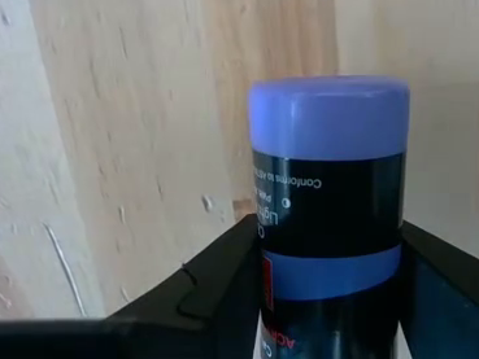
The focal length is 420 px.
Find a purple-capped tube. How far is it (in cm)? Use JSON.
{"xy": [330, 235], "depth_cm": 8.0}
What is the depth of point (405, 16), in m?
0.113
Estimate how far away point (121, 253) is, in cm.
12.5
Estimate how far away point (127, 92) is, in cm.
11.3
